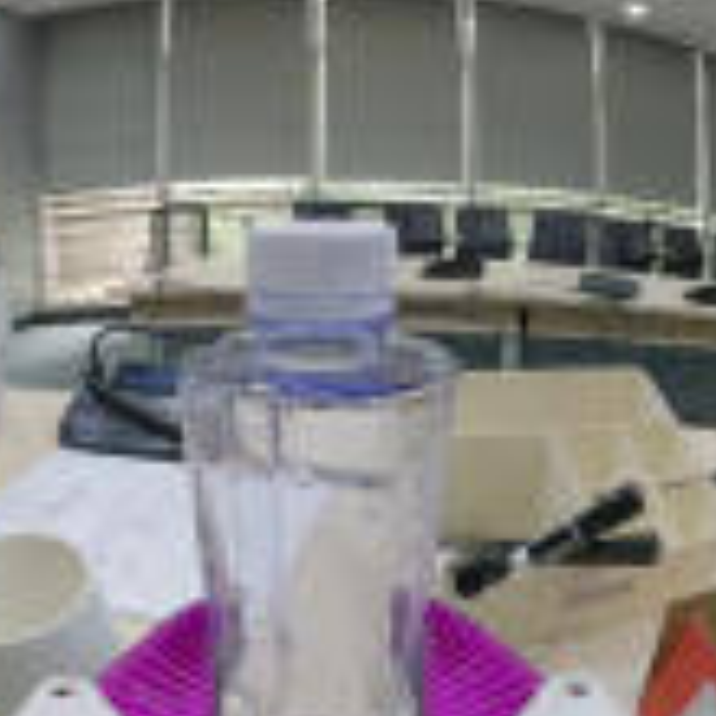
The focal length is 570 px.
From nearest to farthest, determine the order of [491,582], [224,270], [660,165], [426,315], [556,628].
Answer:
[491,582] → [556,628] → [426,315] → [224,270] → [660,165]

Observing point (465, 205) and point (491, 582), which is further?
point (465, 205)

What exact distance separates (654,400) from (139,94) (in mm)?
5345

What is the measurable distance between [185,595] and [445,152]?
17.068ft

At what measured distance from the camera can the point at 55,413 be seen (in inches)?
25.17

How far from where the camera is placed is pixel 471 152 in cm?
503.9

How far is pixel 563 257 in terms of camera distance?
4677 millimetres

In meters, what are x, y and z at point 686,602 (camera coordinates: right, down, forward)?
(0.167, 0.119, 0.230)

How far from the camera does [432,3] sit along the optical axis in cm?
461.1

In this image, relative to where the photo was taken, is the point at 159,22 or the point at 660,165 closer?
the point at 159,22

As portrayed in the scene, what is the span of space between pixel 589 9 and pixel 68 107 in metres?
5.12

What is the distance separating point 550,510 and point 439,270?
4.971 feet

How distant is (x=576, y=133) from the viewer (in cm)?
503.6

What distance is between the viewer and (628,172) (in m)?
5.16

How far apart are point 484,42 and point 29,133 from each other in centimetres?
438.5

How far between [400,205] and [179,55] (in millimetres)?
2497

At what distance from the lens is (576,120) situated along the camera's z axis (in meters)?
5.00

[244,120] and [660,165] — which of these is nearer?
[244,120]

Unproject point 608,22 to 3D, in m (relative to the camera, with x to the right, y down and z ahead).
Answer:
(2.649, -3.488, 4.698)

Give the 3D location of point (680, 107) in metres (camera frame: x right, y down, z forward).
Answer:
(3.522, -2.730, 4.968)

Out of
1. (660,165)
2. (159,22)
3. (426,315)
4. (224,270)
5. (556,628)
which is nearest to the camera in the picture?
(556,628)

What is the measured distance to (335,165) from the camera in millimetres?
4972

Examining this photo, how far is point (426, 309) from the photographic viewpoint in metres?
1.65
